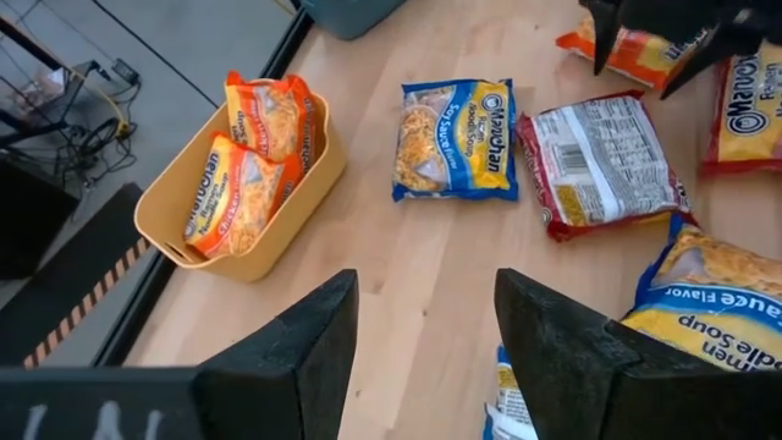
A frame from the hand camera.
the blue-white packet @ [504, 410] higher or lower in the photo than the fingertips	lower
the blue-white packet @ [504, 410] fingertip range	17.9 cm
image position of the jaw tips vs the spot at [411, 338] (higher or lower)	higher
